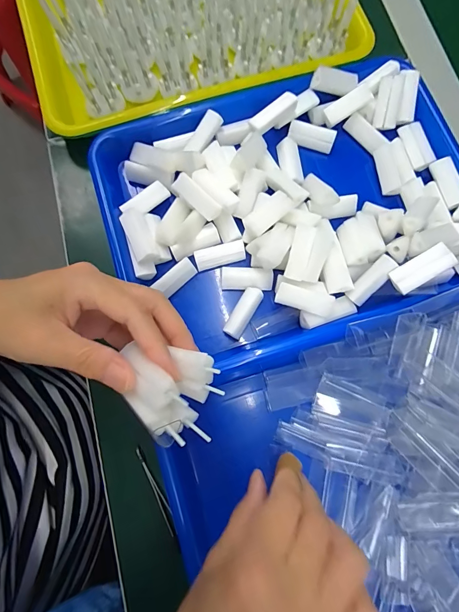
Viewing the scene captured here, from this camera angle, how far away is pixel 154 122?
1.066 feet

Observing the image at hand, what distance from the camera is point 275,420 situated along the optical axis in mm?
289

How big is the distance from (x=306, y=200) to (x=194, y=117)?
134 mm

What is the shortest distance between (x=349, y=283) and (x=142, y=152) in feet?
0.73

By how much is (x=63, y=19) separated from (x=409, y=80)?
1.133 feet

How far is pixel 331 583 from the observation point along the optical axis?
7.13 inches

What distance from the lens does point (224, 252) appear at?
0.31 m

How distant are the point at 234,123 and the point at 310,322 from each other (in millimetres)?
213

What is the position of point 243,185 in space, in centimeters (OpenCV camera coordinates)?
(1.3, -11.1, 31.4)

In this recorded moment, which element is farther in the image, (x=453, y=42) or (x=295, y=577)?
(x=453, y=42)

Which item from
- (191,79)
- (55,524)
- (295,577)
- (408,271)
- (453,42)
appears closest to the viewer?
(295,577)

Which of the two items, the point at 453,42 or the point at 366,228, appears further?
the point at 453,42

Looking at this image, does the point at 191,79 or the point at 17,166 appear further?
the point at 17,166

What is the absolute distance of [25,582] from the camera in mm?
271

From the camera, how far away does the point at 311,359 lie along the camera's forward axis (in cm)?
29.3

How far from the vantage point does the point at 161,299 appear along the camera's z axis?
238 millimetres

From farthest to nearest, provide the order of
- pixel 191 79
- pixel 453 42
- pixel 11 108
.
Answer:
pixel 11 108
pixel 453 42
pixel 191 79

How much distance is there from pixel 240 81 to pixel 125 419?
32.8cm

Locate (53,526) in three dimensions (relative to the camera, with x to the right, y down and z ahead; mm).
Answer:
(-155, 193, 301)

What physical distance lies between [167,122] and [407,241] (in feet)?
0.80

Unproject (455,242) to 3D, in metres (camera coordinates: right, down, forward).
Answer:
(0.190, -0.054, 0.289)

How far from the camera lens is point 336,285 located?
0.934 ft

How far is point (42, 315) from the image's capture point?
203 millimetres
